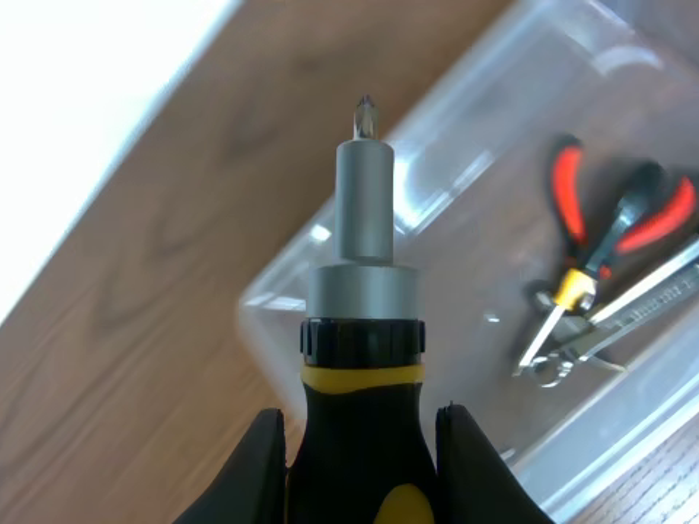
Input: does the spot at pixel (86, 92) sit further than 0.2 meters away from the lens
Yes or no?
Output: Yes
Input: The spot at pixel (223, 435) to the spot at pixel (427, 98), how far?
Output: 0.301 meters
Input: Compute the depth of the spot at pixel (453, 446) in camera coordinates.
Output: 0.076 meters
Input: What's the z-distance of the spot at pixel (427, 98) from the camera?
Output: 0.349 meters
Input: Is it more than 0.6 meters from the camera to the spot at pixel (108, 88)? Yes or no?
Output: No
